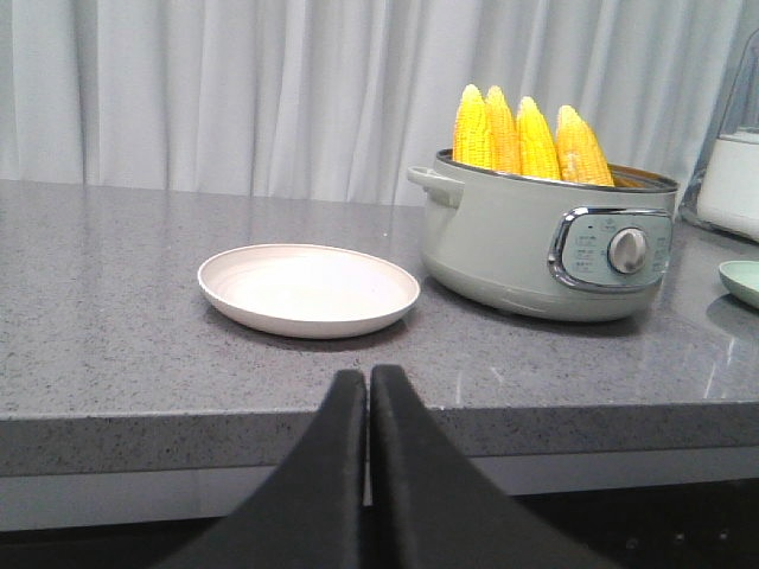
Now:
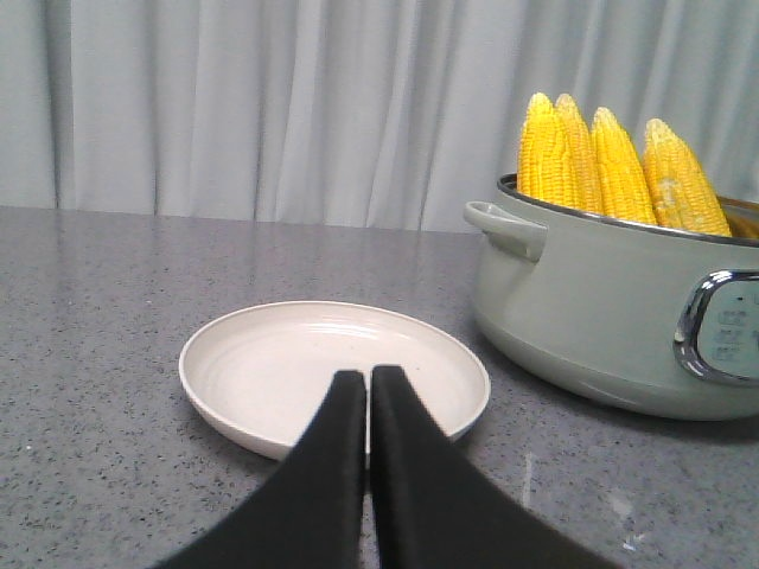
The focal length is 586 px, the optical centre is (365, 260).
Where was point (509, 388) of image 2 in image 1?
[440, 303]
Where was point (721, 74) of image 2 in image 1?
[651, 70]
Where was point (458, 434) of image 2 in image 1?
[390, 317]
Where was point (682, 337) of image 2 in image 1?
[553, 257]
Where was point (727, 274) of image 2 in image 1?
[585, 210]
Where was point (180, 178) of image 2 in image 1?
[188, 159]
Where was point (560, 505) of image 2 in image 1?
[457, 361]
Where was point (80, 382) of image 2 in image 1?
[124, 292]
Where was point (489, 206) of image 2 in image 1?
[428, 170]
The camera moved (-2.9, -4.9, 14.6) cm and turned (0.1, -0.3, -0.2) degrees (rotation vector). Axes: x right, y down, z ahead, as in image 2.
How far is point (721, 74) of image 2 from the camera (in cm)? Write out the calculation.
Match in image 1: (651, 70)
Lens distortion: small
With the camera's turn undone = (651, 70) rotated by (-0.1, 0.3, 0.2) degrees = (655, 72)
Disparity in x = 655 - 721 = -66 px
Pixels from centre = 655 - 365 = 290 px
Depth = (focal length · move right - pixels from centre · move ahead) / disparity = (586 · (-2.9) - 290 · 14.6) / (-66) = (-1699.4 - 4234) / (-66) = -5933.4 / (-66) = 89.9 cm
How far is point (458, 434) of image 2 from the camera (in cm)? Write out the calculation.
Match in image 1: (390, 317)
Lens distortion: small
With the camera's turn undone = (390, 317) rotated by (-0.1, 0.3, 0.2) degrees = (393, 318)
Disparity in y = 318 - 434 = -116 px
Pixels from centre = 318 - 260 = 58 px
Depth = (focal length · move down - pixels from centre · move ahead) / disparity = (586 · (-4.9) - 58 · 14.6) / (-116) = (-2871.4 - 846.8) / (-116) = -3718.2 / (-116) = 32.1 cm
